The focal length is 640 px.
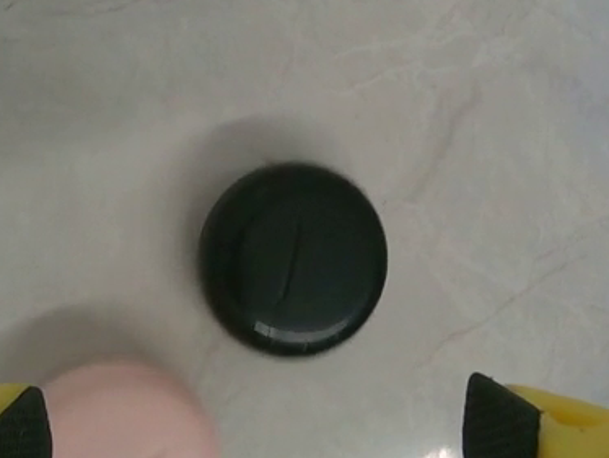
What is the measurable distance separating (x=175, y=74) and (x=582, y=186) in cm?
14.0

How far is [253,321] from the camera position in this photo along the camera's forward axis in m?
0.15

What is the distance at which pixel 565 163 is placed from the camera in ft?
0.70

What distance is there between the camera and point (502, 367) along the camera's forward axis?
0.21 m

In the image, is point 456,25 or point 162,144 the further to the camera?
point 456,25

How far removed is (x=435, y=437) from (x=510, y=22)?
0.425 feet

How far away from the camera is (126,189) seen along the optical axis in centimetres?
15.5

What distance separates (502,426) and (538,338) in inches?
5.49

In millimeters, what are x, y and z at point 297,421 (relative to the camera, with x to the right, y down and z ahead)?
(-2, 52, 179)

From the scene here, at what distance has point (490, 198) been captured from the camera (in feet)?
0.66

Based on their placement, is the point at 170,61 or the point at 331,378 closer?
the point at 170,61

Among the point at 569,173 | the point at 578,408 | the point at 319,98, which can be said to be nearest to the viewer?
the point at 578,408

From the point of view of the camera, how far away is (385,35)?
0.601 feet

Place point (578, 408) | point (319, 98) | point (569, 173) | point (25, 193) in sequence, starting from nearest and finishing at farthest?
point (578, 408), point (25, 193), point (319, 98), point (569, 173)

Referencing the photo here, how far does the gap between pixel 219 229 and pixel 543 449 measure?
0.09 m

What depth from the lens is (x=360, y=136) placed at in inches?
7.16

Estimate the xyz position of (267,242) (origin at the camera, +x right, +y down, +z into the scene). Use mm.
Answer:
(-9, 3, 152)

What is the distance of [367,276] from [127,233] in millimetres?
60

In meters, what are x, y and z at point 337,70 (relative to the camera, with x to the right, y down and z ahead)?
(0.009, -0.044, 0.178)

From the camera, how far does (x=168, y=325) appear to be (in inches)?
6.38

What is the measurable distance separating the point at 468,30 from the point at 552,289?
3.44 inches

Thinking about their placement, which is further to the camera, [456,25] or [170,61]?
[456,25]

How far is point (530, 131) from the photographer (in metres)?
0.21
